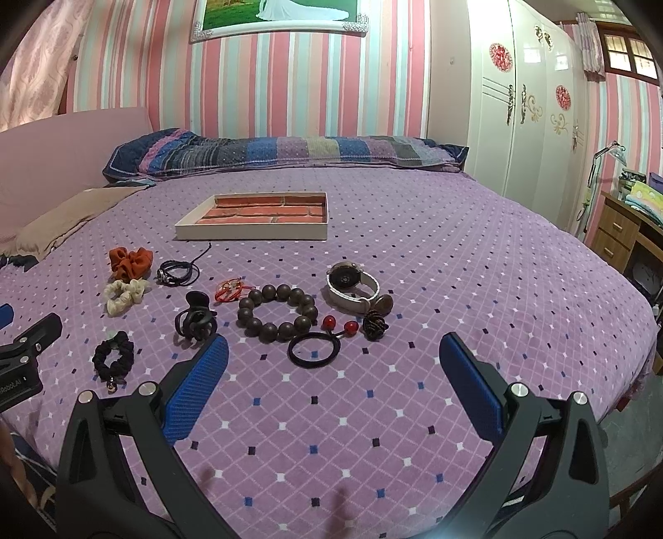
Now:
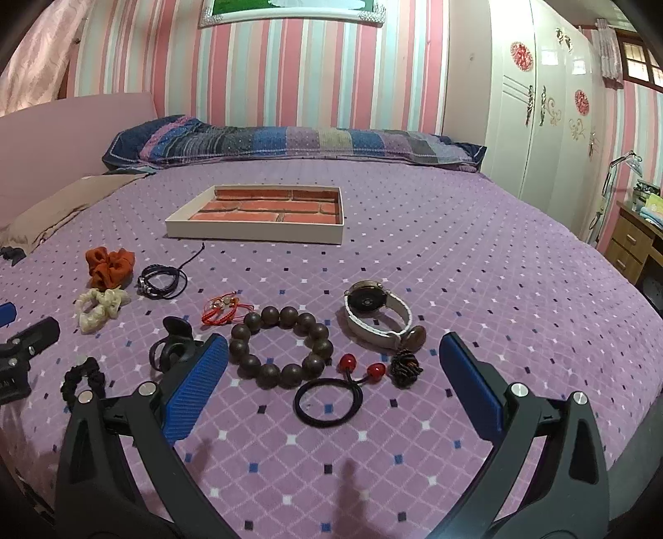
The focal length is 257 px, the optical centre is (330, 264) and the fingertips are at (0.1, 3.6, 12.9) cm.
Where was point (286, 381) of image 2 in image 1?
[281, 336]
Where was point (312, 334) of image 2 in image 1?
[302, 303]
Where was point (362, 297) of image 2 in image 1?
[341, 276]
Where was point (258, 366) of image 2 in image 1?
[260, 326]
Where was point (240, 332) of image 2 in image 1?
[246, 303]
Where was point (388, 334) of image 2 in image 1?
[360, 300]
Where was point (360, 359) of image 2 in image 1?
[339, 320]
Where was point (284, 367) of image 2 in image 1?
[280, 325]
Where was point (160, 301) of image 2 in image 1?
[177, 288]
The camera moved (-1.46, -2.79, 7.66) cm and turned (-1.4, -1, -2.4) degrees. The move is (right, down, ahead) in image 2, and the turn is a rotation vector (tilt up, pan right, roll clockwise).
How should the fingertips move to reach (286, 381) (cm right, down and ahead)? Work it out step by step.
In image 1: (281, 336)
Lens distortion: too large to triangulate
Depth by eye ≈ 19.5 cm
Right of the camera ≈ -3.7 cm
Down from the camera ≈ 9.8 cm
From the fingertips = (right, down, depth) − fingertips = (-3.7, 9.8, 19.5) − (0.1, 3.6, 12.9) = (-3.8, 6.2, 6.6) cm
Is that point where the fingertips would close? no
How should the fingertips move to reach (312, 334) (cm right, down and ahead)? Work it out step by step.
In image 1: (302, 303)
Lens distortion: small
Without the rotation = (302, 303) rotated by (1.4, 1, 2.4) degrees = (305, 295)
Shift in y = 295 − 334 = -39 px
Pixels from centre = 295 − 264 = 31 px
Depth = (focal length × move down − pixels from centre × move ahead) ÷ shift = (257 × (-2.79) − 31 × 7.66) ÷ (-39) = (-717.03 − 237.46) ÷ (-39) = -954.49 ÷ (-39) = 24.5 cm
Right of the camera ≈ -1.7 cm
Down from the camera ≈ 6.9 cm
From the fingertips = (right, down, depth) − fingertips = (-1.7, 6.9, 24.5) − (0.1, 3.6, 12.9) = (-1.8, 3.3, 11.6) cm
Is that point where the fingertips would close? no
